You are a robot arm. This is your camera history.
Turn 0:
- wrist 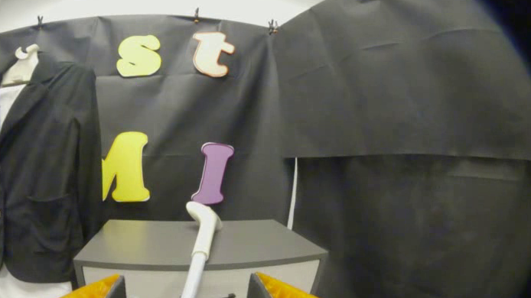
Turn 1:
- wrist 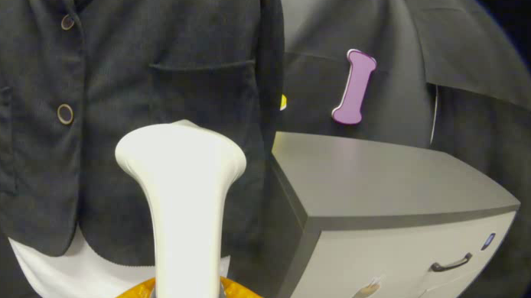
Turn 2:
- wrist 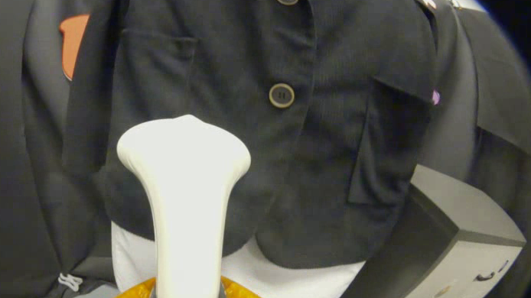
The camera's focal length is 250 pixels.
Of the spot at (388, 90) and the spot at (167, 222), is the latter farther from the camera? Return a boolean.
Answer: False
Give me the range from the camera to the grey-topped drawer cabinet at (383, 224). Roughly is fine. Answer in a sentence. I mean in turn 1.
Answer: It's about 8 inches away.
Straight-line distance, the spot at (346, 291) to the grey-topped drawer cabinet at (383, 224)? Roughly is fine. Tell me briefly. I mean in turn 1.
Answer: approx 4 inches
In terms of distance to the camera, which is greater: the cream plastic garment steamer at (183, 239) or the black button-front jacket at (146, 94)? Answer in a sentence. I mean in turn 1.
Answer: I think the black button-front jacket.
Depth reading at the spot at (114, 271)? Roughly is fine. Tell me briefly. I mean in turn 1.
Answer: Depth: 9 inches.
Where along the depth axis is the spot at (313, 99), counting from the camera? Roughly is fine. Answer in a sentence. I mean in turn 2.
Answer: It's roughly 9 inches from the lens.
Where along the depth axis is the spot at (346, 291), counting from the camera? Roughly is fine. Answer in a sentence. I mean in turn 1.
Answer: The spot at (346, 291) sits about 9 inches away.
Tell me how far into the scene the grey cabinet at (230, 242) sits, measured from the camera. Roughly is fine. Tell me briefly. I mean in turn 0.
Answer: Maybe 21 inches.
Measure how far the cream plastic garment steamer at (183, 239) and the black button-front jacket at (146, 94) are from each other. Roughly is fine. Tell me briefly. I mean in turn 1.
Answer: Approximately 7 inches.
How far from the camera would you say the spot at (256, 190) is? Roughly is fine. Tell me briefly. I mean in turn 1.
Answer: Looks like 11 inches.
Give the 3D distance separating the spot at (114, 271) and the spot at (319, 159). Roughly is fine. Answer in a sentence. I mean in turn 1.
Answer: The distance is about 13 inches.
